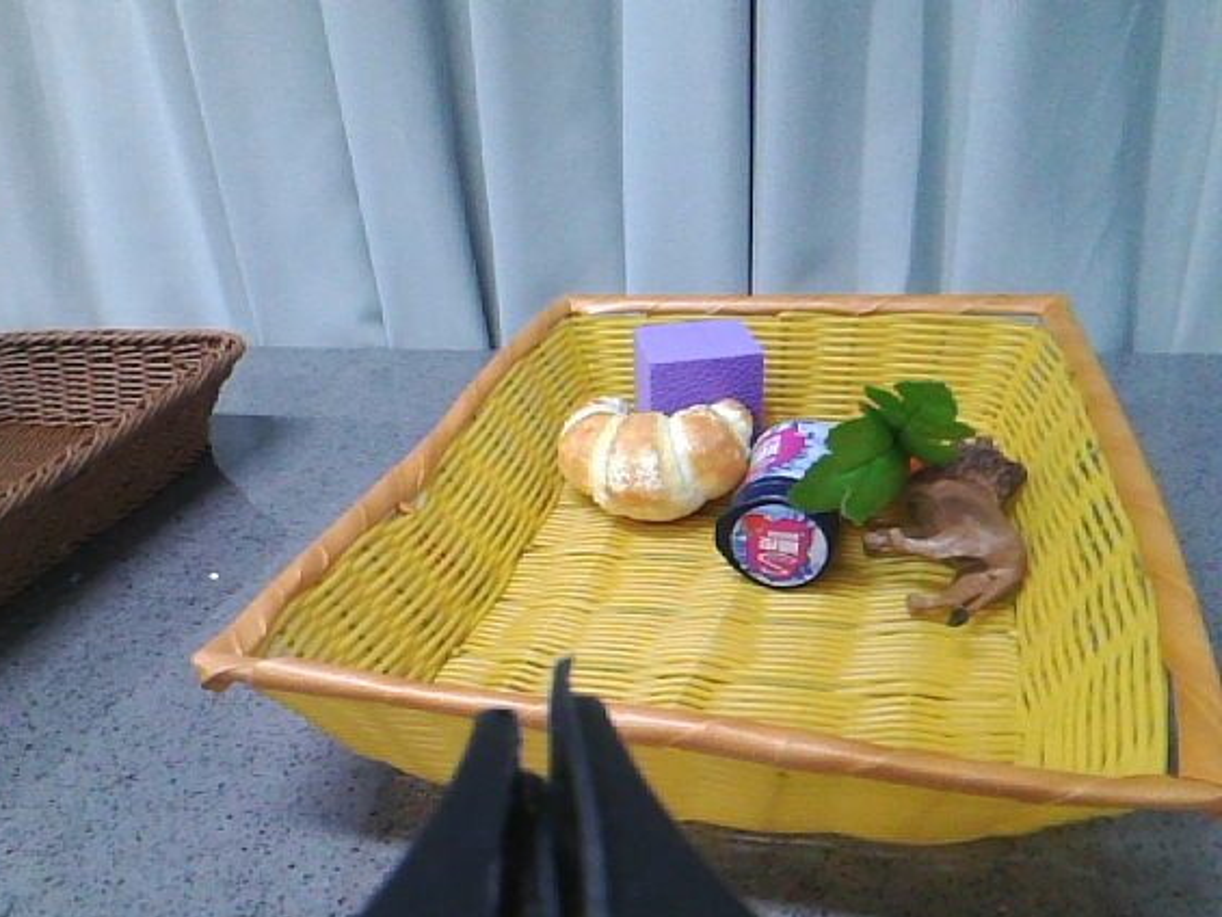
[request] When the brown wicker basket near (50,431) is moved to the bread roll near (652,466), does it go right or left in the photo?
[reply] right
[request] Which way does the brown toy animal near (954,498) need to move, left or right, to be horizontally centred in the photo?
[reply] left
[request] Vertically in the frame, which direction is the brown toy animal near (954,498) from the yellow basket near (812,708): down or up?
[reply] up
[request] Based on the photo, is the bread roll near (652,466) narrow enough to grip with fingers that open to 0.12 m? Write 1 for yes and 0 for no.
[reply] 1
